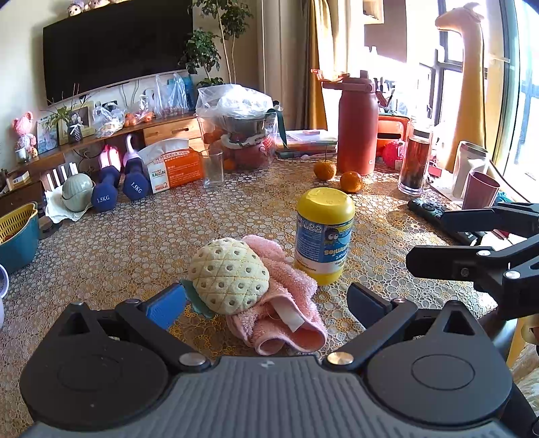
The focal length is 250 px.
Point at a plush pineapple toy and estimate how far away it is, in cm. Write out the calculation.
Position in the image: (229, 273)
Edge pixels: (207, 244), (249, 307)
Apparent span = √((249 − 207)² + (307 − 244)²) = 76 px
True span ≈ 7.2 cm
Distance = focal length × true span / apparent span = 250 × 7.2 / 76 = 23.7 cm
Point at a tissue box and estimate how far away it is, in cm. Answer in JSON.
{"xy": [175, 165], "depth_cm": 52.7}
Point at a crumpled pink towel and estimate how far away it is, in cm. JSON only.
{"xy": [286, 303], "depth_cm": 21.6}
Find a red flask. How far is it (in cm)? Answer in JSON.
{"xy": [357, 125], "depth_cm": 52.6}
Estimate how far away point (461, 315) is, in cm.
6.5
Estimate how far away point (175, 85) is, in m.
1.505
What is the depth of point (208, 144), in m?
0.615
